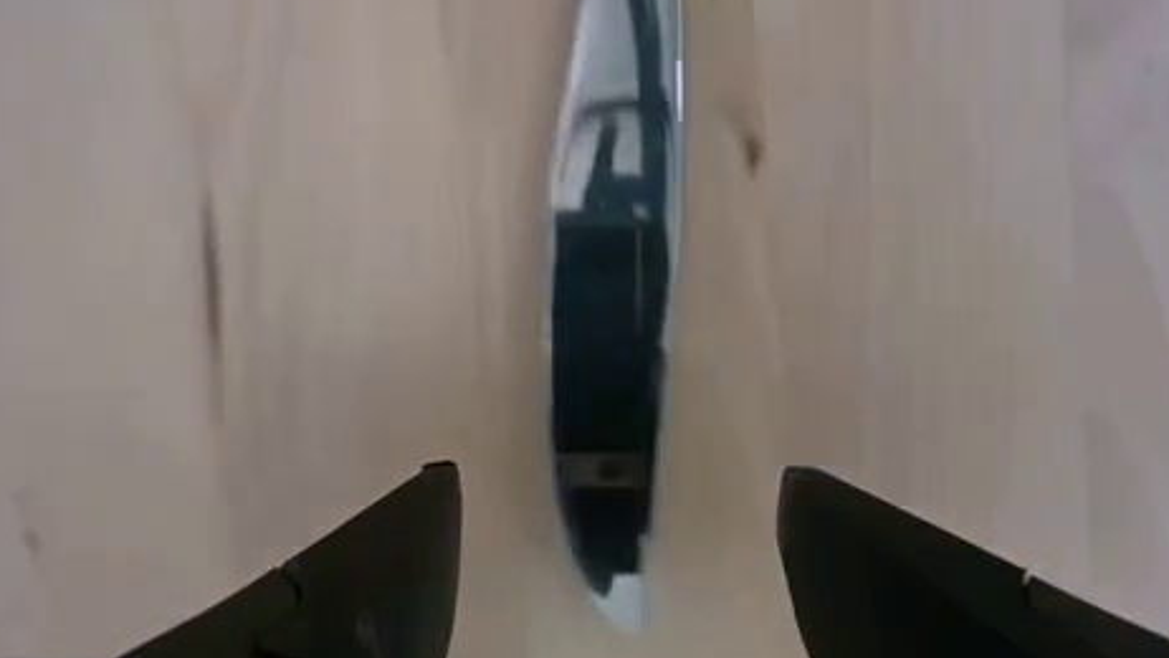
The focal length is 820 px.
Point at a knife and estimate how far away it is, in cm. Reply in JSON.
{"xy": [616, 168], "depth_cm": 13.5}
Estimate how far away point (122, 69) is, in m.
0.136
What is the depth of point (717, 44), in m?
0.135
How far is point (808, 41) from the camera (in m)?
0.135
